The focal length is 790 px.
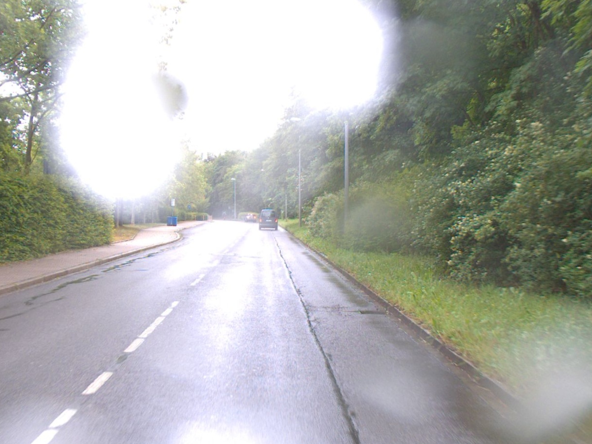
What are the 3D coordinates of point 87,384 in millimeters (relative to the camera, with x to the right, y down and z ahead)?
(-1823, 1357, 6874)

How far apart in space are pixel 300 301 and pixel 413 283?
200 centimetres

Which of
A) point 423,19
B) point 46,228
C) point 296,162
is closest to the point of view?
point 423,19

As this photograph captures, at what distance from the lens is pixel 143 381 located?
7.10 m

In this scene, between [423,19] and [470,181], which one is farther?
[423,19]

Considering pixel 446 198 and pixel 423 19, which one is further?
pixel 423 19

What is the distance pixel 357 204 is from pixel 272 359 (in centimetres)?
1936

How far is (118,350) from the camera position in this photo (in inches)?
335

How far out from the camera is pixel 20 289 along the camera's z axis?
51.9 feet

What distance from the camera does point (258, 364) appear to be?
315 inches

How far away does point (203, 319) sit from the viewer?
11.2 m

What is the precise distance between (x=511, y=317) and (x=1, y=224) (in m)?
15.6

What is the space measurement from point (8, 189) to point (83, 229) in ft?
30.5

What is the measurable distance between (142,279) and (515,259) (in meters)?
9.02

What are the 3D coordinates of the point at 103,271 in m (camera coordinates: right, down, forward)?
(-5.15, 1.26, 20.91)

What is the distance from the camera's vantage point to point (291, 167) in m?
70.2

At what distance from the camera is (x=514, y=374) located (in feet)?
22.8

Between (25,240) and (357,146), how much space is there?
13.0 meters

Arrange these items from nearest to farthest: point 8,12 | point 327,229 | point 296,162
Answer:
point 8,12
point 327,229
point 296,162

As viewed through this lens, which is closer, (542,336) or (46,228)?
(542,336)

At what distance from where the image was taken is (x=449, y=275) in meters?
14.6

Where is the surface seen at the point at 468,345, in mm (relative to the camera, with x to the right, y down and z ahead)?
(1828, 1248, 8453)

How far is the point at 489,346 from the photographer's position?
796 cm
